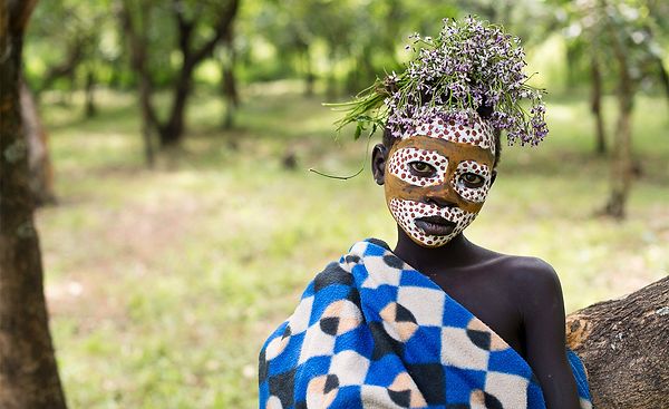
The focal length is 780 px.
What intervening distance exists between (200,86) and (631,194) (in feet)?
66.9

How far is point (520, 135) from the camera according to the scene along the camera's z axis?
2.07 metres

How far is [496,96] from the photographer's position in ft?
6.65

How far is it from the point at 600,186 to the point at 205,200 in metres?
6.08

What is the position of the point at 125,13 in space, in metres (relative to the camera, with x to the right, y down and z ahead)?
(-3.71, -3.38, 13.88)

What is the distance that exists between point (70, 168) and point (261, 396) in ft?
43.3

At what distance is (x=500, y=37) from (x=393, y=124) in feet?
1.19

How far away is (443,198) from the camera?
209cm

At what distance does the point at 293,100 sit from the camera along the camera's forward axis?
25.9m

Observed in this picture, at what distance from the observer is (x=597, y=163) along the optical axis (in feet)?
47.3

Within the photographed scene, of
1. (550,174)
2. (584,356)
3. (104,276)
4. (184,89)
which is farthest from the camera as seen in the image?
(184,89)

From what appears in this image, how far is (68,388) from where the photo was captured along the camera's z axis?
18.1ft

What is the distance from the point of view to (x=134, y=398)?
5371 mm

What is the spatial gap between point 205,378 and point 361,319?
385cm

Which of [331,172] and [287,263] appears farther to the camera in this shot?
[331,172]

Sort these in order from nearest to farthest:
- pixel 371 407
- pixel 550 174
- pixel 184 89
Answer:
pixel 371 407 < pixel 550 174 < pixel 184 89

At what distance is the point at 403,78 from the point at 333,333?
0.72 metres

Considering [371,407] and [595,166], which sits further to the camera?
[595,166]

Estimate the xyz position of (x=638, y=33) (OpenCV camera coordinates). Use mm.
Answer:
(3431, -1927, 8836)

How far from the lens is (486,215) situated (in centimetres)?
974

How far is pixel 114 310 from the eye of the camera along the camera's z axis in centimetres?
713

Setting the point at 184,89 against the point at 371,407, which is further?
the point at 184,89

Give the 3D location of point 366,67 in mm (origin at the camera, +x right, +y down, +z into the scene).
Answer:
(1038, -4481, 25562)
